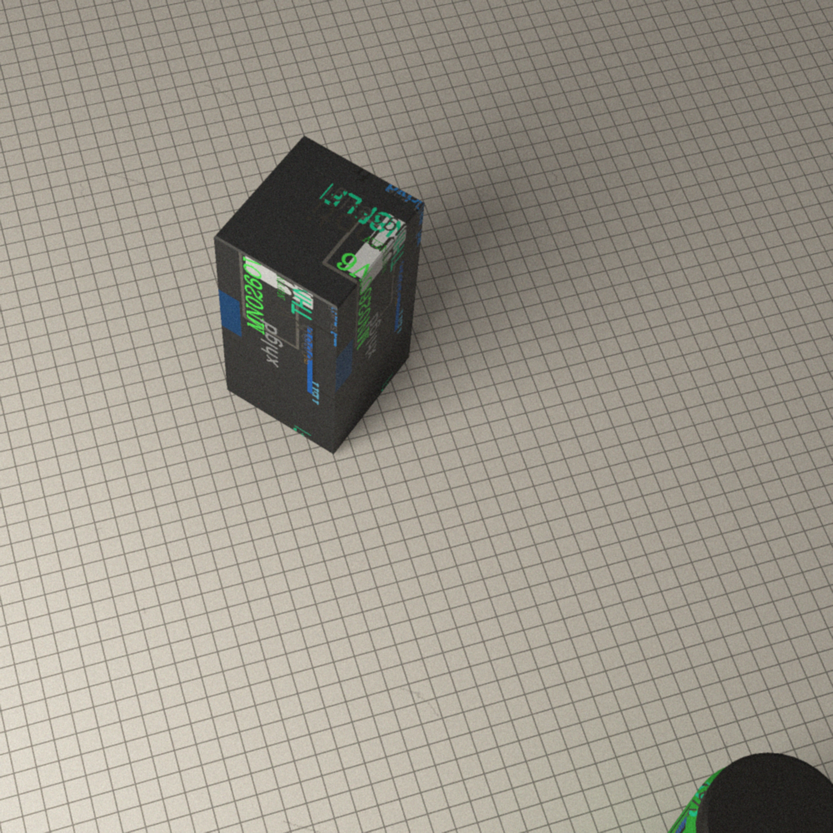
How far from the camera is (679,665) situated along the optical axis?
782mm

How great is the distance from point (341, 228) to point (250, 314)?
0.07 m

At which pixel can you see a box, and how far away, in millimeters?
(318, 291), 711 millimeters

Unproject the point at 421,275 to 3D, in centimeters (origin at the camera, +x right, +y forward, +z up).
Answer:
(0.3, 88.1, 7.5)

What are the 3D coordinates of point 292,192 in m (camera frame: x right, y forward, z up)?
(-0.055, 0.736, 0.100)

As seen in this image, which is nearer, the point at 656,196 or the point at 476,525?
the point at 476,525

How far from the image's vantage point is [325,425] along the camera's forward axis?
0.80 meters

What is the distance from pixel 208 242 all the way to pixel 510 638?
270mm

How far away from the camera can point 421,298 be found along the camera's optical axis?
87.4 centimetres

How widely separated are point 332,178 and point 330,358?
8.0 centimetres

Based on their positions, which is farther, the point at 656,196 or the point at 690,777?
the point at 656,196

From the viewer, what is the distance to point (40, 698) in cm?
75.7

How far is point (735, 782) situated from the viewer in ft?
2.14

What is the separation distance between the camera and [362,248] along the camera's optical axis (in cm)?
72.3

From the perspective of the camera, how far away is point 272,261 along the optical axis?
28.26 inches

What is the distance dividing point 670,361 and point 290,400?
0.20 meters

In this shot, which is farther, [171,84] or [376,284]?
[171,84]

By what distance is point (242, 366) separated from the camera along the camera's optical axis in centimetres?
80.7
